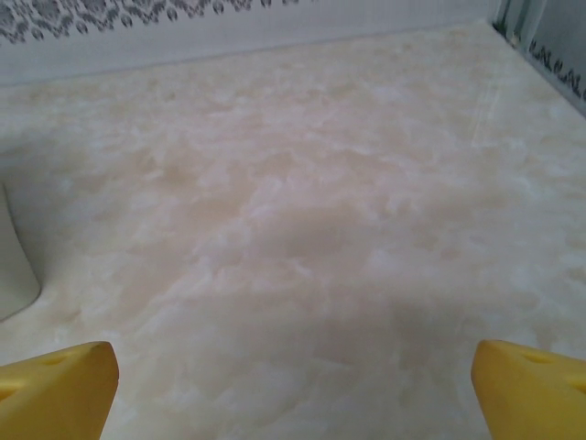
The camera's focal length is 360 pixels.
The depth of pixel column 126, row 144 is 34.2 cm.
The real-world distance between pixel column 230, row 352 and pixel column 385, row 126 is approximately 22.4 cm.
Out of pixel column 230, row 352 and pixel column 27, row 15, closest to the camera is pixel column 230, row 352.
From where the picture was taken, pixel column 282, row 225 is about 25.1 cm away.
